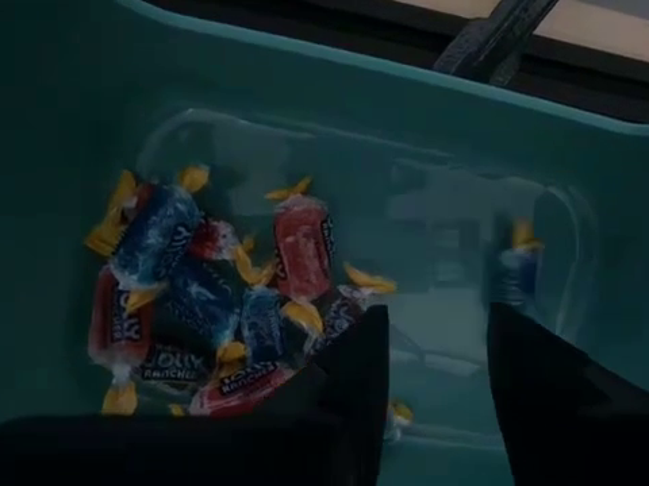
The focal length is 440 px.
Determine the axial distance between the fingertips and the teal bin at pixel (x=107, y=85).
3.5 centimetres along the approach axis.
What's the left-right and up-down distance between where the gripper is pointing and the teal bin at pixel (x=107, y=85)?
That's 8.9 centimetres left and 5.5 centimetres up.
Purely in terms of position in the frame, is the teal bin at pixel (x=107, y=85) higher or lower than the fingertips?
In the frame, the teal bin at pixel (x=107, y=85) appears higher than the fingertips.
